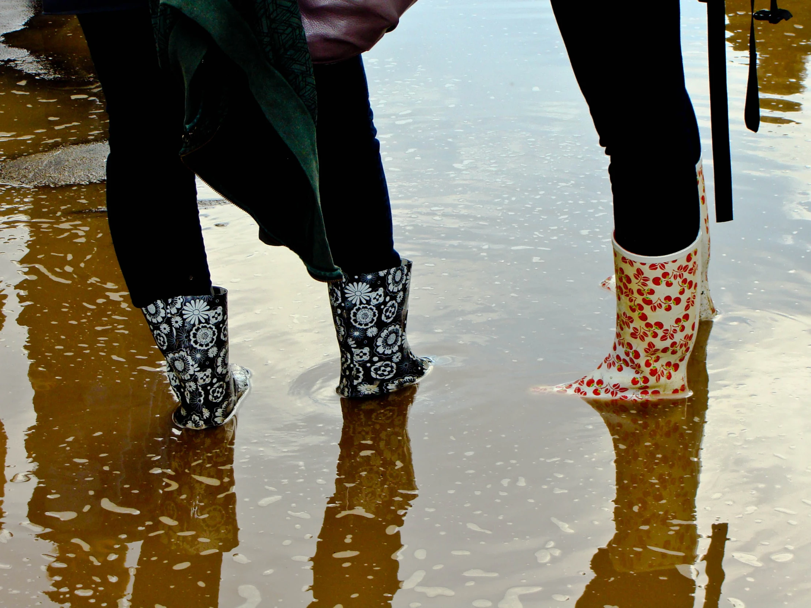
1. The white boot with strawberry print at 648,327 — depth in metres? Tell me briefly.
I'd say 2.33 m.
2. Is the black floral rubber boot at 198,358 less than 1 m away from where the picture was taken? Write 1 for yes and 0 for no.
0
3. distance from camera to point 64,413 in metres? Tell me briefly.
Around 2.43 m.
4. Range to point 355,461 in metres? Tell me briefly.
About 2.27 m.
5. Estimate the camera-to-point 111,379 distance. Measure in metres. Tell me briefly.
I'd say 2.54 m.
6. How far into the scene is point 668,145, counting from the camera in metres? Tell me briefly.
Maybe 2.22 m.
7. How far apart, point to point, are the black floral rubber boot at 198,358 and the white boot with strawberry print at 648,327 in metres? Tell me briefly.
It's about 0.79 m.
